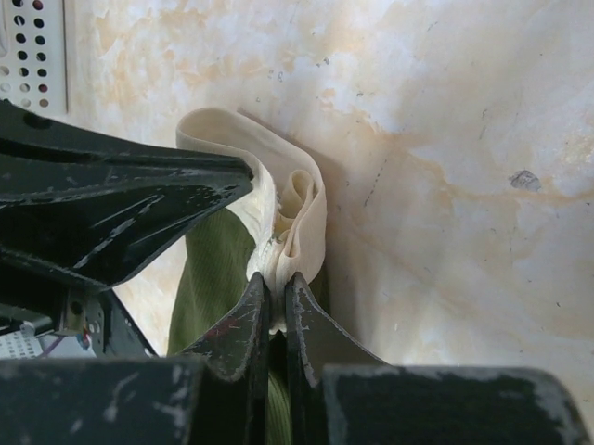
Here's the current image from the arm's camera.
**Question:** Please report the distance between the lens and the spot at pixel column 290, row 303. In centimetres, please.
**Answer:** 11.1 centimetres

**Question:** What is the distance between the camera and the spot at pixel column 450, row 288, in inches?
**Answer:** 5.6 inches

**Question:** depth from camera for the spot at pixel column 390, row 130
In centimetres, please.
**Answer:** 14.9 centimetres

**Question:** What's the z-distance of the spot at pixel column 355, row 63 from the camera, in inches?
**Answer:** 6.1 inches

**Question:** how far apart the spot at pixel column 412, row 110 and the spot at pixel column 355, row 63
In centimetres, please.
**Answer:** 3.2 centimetres

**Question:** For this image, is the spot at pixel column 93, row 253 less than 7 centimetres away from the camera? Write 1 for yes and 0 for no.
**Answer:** 0

